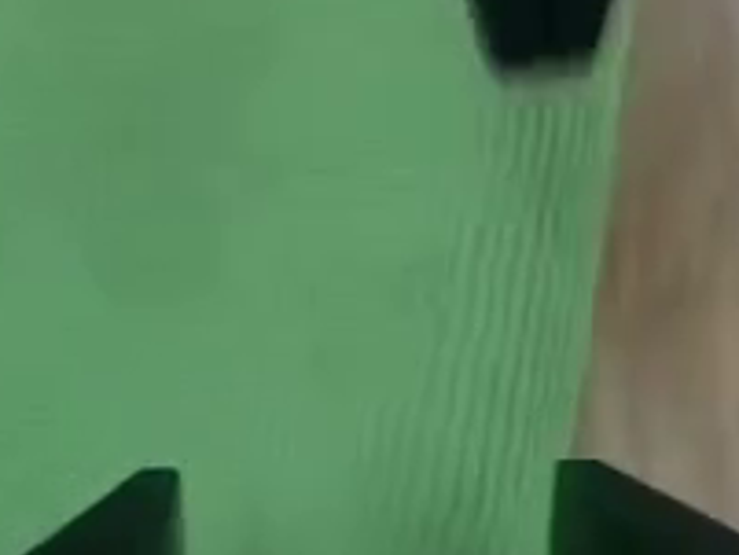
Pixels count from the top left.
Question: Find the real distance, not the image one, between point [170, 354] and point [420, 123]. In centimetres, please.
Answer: Looks like 4.7 centimetres.

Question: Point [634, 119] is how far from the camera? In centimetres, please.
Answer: Close to 16.6 centimetres.

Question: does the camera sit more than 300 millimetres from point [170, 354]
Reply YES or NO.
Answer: NO

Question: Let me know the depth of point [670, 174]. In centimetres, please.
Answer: Around 16.2 centimetres.

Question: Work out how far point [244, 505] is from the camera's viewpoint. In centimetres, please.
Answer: About 13.7 centimetres from the camera.

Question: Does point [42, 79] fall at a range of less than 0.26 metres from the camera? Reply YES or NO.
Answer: YES

